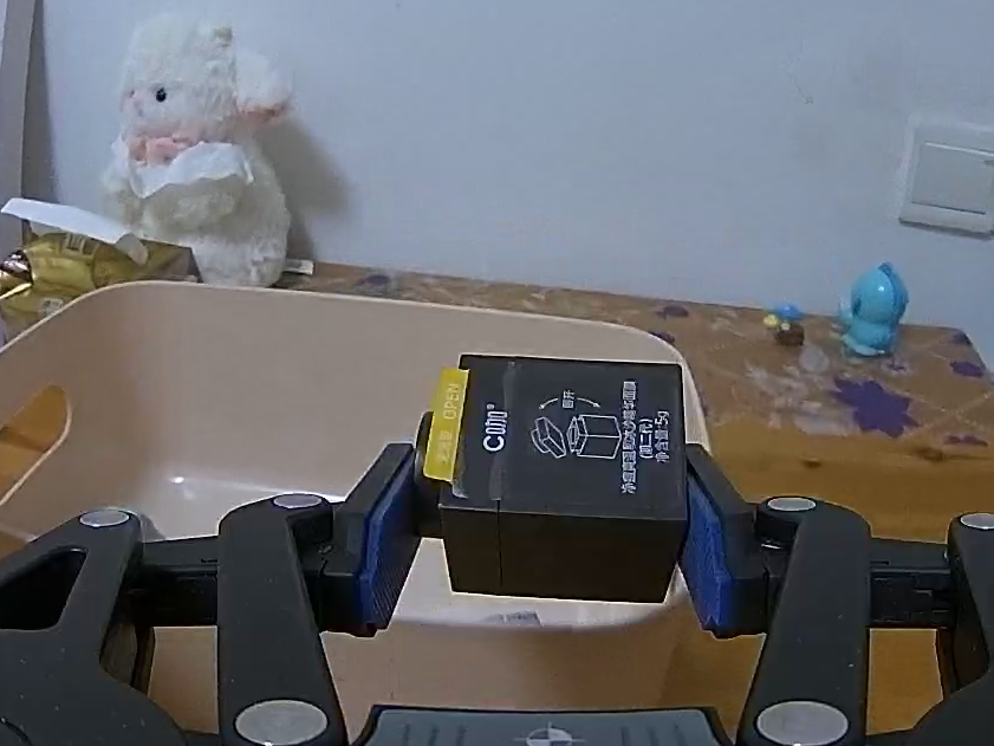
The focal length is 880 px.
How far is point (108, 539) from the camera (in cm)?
8.3
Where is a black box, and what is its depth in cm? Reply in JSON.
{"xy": [563, 497], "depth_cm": 11.9}
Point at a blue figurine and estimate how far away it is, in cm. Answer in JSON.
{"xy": [878, 299], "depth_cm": 63.2}
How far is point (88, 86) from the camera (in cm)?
72.9
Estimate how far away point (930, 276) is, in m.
0.701
